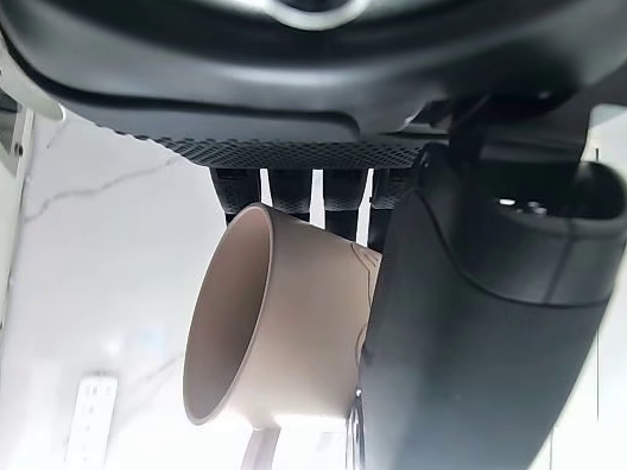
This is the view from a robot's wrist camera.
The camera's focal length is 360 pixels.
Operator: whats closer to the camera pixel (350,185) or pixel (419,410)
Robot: pixel (419,410)
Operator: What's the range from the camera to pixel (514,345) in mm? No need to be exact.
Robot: about 58 mm
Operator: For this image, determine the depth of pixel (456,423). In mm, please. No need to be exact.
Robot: about 66 mm
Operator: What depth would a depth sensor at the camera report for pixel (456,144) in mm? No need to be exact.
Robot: about 57 mm
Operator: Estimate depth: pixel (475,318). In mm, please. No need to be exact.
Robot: about 58 mm
